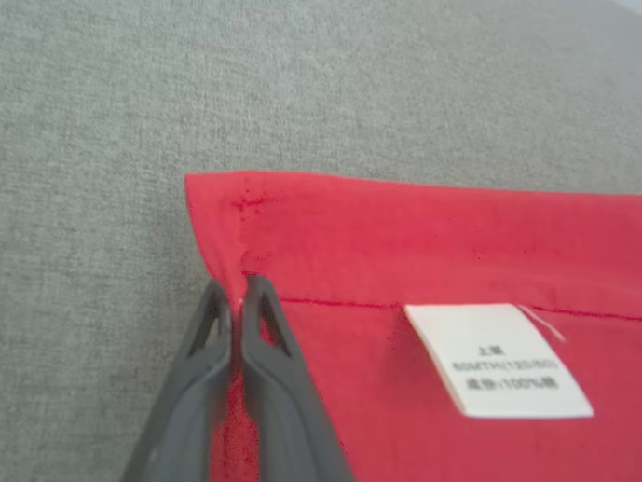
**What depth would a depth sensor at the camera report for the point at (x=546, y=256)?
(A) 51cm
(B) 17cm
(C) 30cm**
(B) 17cm

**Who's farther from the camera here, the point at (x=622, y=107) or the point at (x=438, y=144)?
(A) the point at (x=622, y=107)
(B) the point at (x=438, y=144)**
(A) the point at (x=622, y=107)

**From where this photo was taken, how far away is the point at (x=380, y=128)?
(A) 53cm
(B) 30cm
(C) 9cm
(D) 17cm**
(D) 17cm

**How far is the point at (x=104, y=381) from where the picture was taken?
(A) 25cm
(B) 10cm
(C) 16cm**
(B) 10cm

